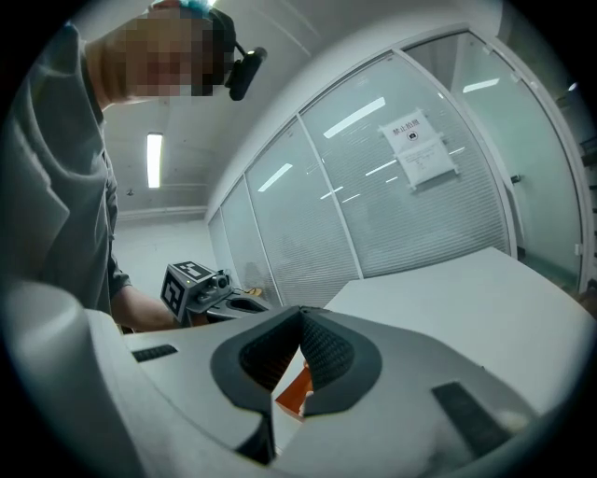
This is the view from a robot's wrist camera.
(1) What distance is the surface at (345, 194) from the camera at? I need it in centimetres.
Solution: Around 101.9 cm.
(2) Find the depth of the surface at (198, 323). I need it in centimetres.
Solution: 15.9 cm or so.
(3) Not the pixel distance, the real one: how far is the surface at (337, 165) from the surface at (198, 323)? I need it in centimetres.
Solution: Estimated: 118.6 cm.
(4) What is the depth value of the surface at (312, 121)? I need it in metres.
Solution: About 1.074 m from the camera.
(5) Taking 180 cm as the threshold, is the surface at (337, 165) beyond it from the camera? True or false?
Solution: false
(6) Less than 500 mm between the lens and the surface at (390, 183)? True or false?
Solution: false
